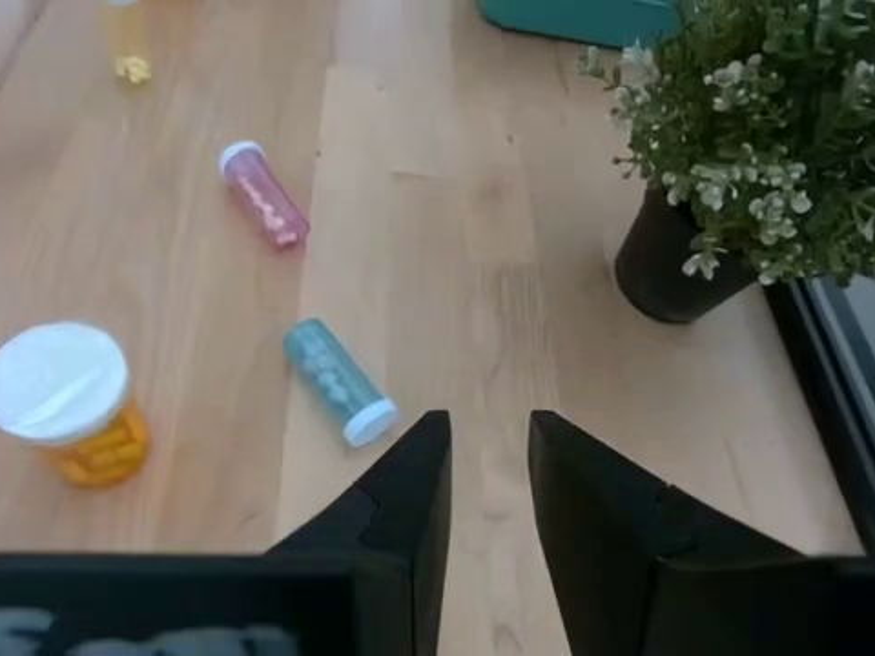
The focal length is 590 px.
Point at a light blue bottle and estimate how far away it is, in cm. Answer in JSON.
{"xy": [365, 410], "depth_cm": 26.1}
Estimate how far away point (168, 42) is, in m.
0.398
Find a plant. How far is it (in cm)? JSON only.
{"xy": [815, 112], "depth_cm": 22.3}
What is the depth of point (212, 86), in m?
0.384
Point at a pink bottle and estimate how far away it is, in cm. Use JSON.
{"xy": [268, 203], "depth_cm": 33.2}
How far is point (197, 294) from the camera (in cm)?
30.2
